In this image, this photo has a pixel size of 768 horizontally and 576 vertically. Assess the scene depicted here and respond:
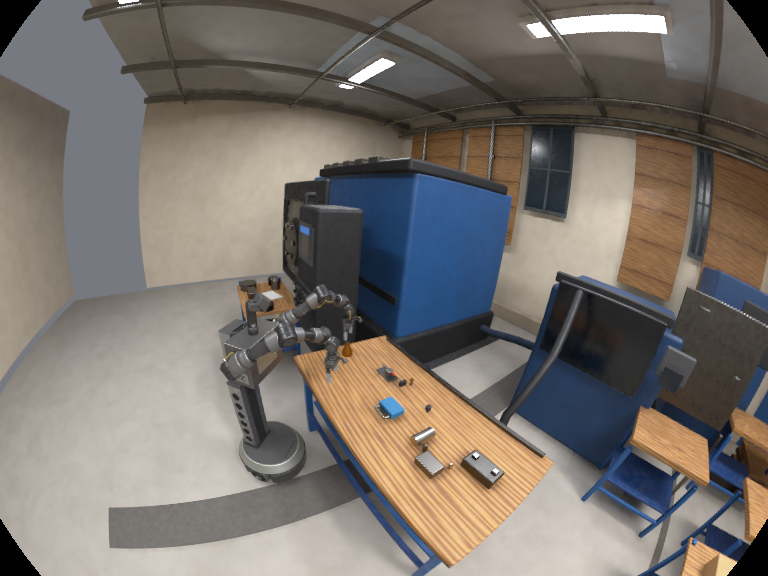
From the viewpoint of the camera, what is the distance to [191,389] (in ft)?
7.784

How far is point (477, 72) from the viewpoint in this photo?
3185 mm

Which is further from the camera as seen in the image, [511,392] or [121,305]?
[121,305]

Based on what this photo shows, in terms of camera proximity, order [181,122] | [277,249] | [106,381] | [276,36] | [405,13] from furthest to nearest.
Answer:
[277,249] > [181,122] > [276,36] > [106,381] > [405,13]

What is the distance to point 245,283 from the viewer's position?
10.176 ft

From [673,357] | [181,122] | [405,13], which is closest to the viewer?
[673,357]

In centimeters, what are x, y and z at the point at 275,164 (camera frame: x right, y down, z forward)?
(-256.4, -291.8, 556.8)

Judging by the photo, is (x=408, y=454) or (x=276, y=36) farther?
(x=276, y=36)

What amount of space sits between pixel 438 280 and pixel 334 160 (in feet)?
16.106

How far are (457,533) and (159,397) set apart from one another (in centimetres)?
310.7

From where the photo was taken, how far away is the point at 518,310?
16.336 feet

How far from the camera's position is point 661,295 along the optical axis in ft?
8.208

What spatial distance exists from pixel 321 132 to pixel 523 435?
720.2 centimetres

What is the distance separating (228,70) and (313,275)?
4.484 metres

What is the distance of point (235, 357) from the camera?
1162 millimetres

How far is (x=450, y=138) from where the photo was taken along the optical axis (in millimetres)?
5586

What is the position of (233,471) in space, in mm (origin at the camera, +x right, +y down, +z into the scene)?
(-1242, 1514, 1621)

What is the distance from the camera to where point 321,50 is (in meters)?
2.939

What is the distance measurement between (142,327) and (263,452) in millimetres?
3552

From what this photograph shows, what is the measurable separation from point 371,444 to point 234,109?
6.714 m

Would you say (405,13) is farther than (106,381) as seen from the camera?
No

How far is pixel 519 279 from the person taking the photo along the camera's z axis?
16.067ft

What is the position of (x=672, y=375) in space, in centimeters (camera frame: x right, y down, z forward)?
(212.5, 64.4, 108.3)
